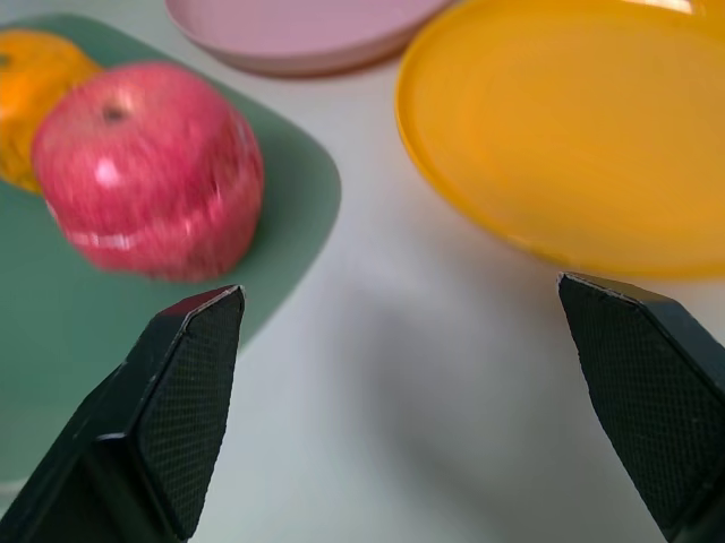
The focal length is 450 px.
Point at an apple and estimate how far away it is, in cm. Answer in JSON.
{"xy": [147, 171], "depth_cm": 13.8}
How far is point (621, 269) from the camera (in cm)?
16.8
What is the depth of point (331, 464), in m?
0.145
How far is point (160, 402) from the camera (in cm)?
6.1
